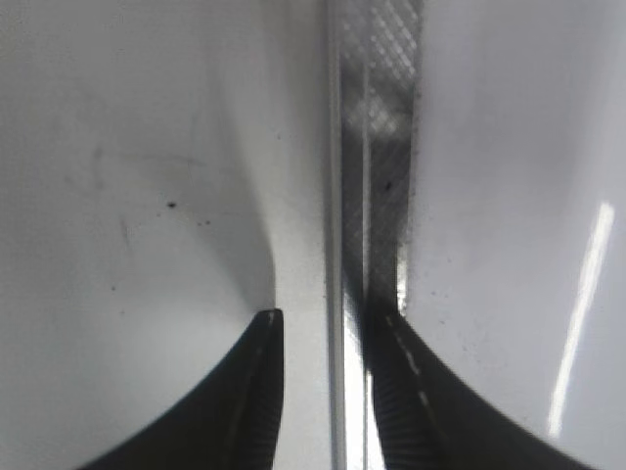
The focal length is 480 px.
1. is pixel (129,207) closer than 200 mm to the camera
yes
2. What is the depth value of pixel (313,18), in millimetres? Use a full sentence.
Pixel (313,18) has a depth from the camera of 93 mm.
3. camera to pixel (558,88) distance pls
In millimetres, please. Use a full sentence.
From where the picture was taken, pixel (558,88) is about 101 mm away.
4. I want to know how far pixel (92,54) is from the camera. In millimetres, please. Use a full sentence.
Pixel (92,54) sits 94 mm from the camera.
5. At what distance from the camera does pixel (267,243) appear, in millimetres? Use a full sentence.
Pixel (267,243) appears at a camera distance of 113 mm.
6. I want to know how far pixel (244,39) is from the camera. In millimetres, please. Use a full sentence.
Pixel (244,39) lies at roughly 94 mm from the camera.
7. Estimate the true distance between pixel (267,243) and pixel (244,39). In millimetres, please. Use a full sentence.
The 3D distance between pixel (267,243) and pixel (244,39) comes to 45 mm.
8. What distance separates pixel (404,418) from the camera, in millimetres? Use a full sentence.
The camera sees pixel (404,418) at a depth of 87 mm.
